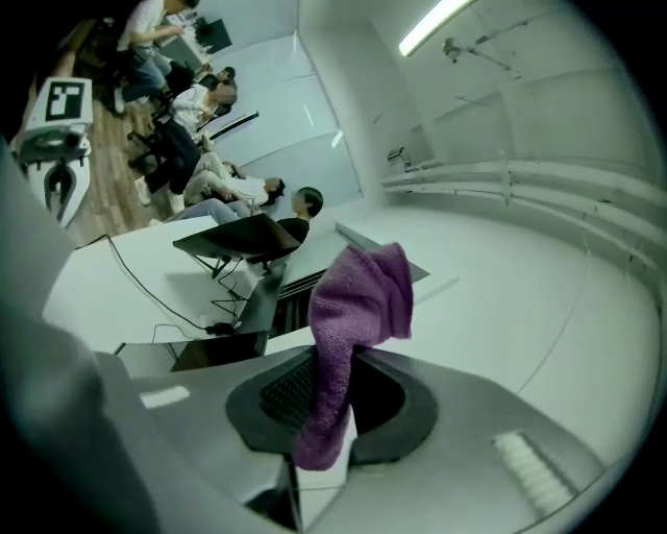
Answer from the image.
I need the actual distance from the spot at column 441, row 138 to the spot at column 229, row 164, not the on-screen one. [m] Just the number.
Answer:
3.1
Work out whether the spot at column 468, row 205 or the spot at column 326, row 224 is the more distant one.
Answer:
spot at column 326, row 224
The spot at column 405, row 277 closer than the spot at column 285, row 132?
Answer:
Yes.
